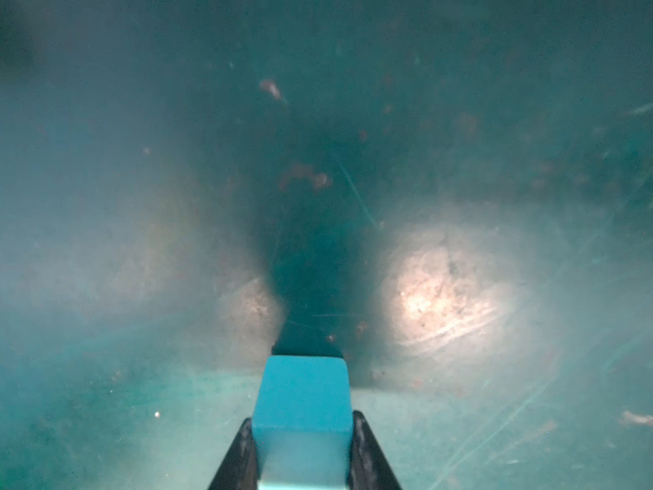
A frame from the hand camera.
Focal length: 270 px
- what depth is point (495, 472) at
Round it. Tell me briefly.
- Around 5 inches.
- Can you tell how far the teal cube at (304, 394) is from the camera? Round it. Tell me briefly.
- The teal cube at (304, 394) sits about 3 inches away.
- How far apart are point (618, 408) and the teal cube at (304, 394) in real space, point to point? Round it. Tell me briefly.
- Around 4 inches, point to point.
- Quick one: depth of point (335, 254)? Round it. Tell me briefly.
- 4 inches, roughly.
